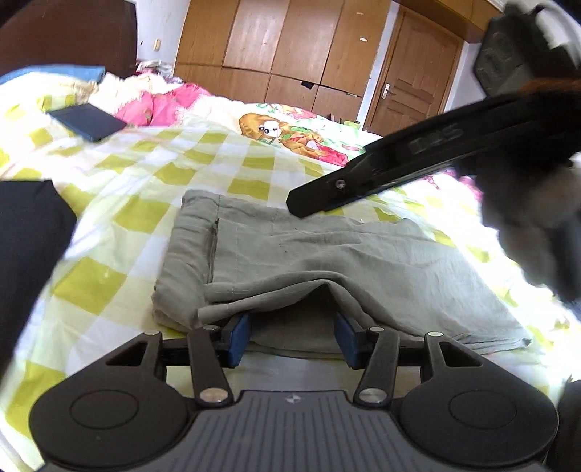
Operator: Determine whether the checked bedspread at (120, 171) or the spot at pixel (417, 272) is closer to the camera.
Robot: the spot at pixel (417, 272)
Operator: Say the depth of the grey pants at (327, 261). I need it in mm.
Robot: 211 millimetres
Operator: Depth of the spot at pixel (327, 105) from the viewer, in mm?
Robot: 2064 millimetres
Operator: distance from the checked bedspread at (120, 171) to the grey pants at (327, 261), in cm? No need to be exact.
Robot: 31 centimetres
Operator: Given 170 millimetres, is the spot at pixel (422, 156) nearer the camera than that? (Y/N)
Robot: Y
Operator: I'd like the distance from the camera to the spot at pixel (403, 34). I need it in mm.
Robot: 2005 millimetres
